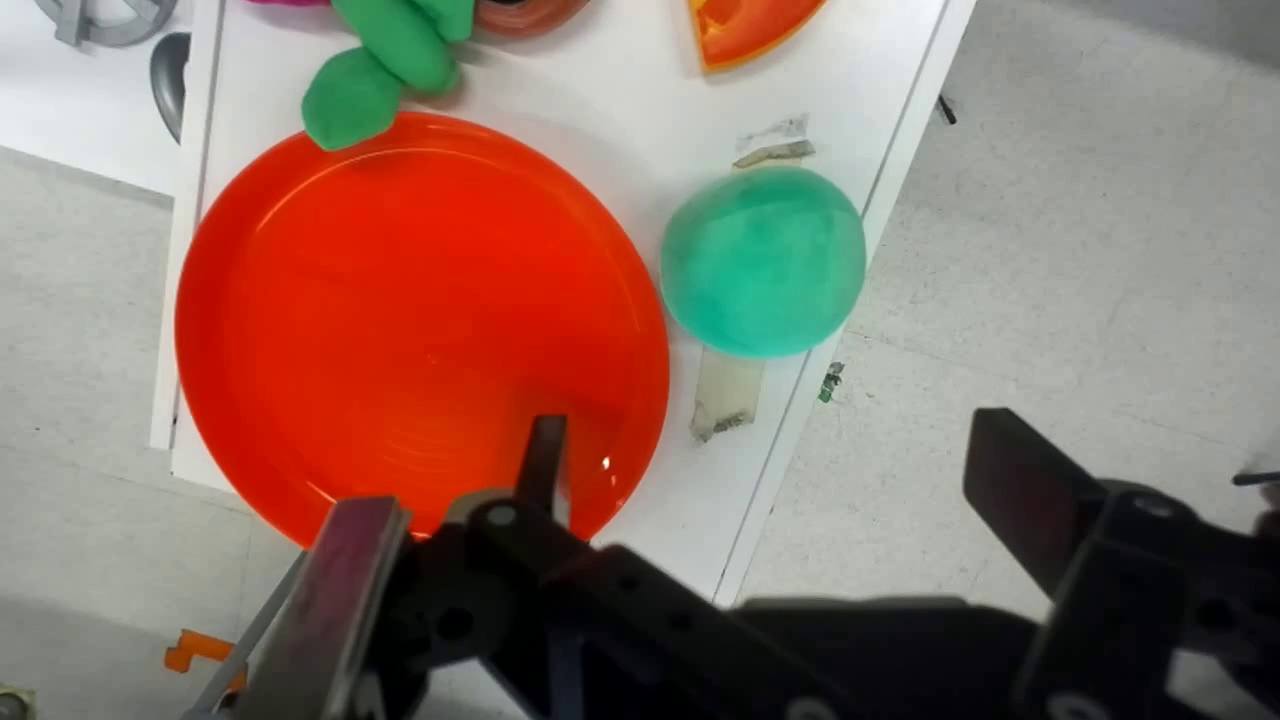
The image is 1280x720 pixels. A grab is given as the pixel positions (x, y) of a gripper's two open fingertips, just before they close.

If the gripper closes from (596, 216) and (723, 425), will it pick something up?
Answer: No

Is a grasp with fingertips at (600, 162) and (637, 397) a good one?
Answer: No

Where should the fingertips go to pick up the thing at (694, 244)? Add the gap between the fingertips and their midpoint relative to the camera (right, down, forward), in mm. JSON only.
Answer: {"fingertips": [[662, 344], [859, 164]], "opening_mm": 89, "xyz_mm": [41, -35, 251]}

